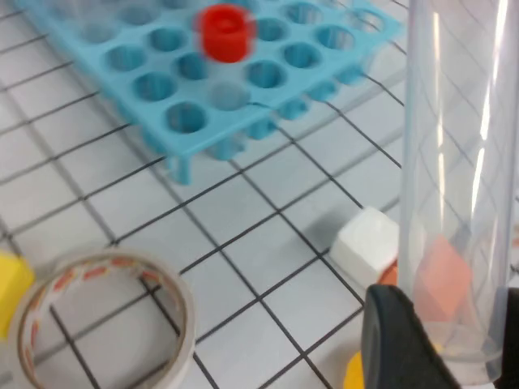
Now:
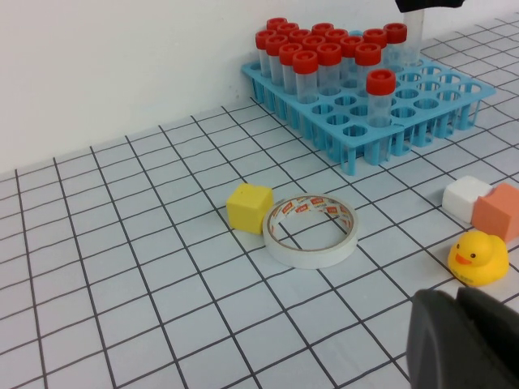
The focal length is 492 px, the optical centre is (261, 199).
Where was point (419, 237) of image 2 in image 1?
[296, 329]
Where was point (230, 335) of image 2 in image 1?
out of view
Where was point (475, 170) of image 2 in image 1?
[373, 173]
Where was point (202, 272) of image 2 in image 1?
out of view
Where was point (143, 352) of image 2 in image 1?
out of view
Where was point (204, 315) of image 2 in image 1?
out of view
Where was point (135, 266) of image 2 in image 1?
out of view
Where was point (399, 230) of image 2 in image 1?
[264, 312]
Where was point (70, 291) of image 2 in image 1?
out of view
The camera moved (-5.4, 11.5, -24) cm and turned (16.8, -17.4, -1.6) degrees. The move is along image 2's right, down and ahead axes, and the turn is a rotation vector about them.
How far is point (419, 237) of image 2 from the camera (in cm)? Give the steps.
Match in image 1: (296, 329)
Lens distortion: small
Without the rotation = (296, 329) rotated by (-16.8, 17.4, 1.6) degrees = (466, 525)
Disparity in y = 525 - 237 = 288 px
Pixels from centre = 525 - 199 = 326 px
Depth = (focal length * move down - pixels from centre * move ahead) / disparity = (492 * 11.5 - 326 * (-24)) / 288 = (5658 - (-7824)) / 288 = 13482 / 288 = 46.8 cm
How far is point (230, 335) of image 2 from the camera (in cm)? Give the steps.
Match in image 1: out of view, so can't triangulate
Estimated depth: about 39.7 cm
